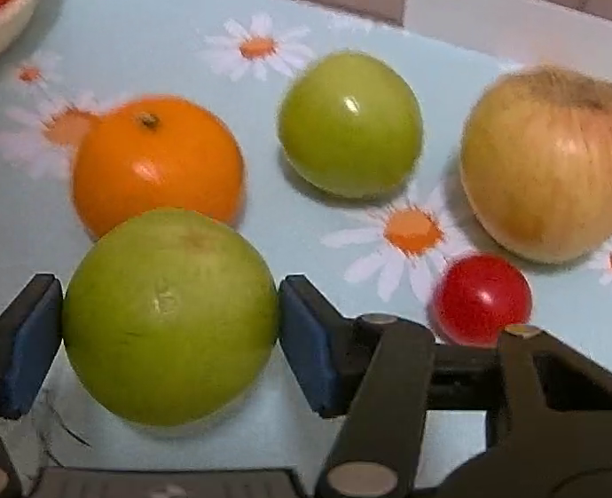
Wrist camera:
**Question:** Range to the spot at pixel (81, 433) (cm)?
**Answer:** 19.3 centimetres.

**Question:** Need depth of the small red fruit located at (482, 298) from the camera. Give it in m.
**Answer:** 0.209 metres.

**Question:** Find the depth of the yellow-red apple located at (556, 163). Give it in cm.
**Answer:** 20.6 centimetres.

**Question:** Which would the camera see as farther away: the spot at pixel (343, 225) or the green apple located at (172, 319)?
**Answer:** The spot at pixel (343, 225).

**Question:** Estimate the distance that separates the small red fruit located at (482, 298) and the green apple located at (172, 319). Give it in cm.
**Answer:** 11.8 centimetres.

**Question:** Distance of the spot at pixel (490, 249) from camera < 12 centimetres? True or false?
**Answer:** False.

